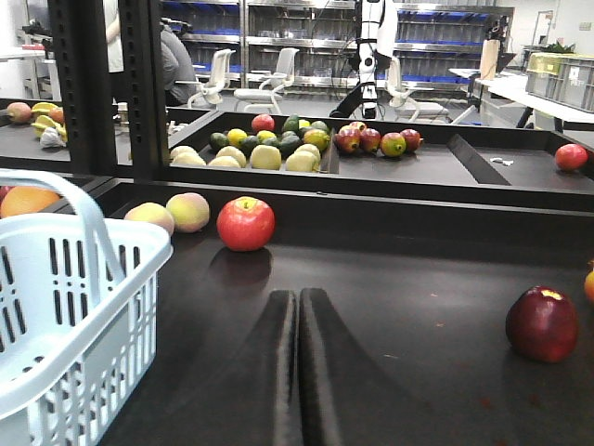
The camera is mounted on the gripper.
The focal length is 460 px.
Question: What's the range from the camera to the spot at [165, 269]?
[A] 431 millimeters
[B] 2043 millimeters
[C] 724 millimeters
[D] 1216 millimeters
Answer: [C]

Question: Does the gap between the lens and the spot at [286, 138] exceed 600 millimeters?
[A] No
[B] Yes
Answer: [B]

Question: camera to the spot at [190, 411] longer than camera to the spot at [167, 159]?
[A] No
[B] Yes
Answer: [A]

Question: how far the spot at [286, 138] from the spot at [387, 22]
[A] 1349 millimeters
[B] 724 millimeters
[C] 2514 millimeters
[D] 388 millimeters
Answer: [A]

Question: The spot at [387, 22] vs the spot at [92, 152], which is nearer the lens?
[A] the spot at [92, 152]
[B] the spot at [387, 22]
Answer: [A]

Question: What's the distance to the spot at [231, 369] from the camera position?
[A] 43 millimeters
[B] 80 millimeters
[C] 23 millimeters
Answer: [B]

Question: how far is the spot at [92, 152] from the spot at [165, 269] in real life
[A] 116 millimeters
[B] 172 millimeters
[C] 253 millimeters
[D] 373 millimeters
Answer: [D]

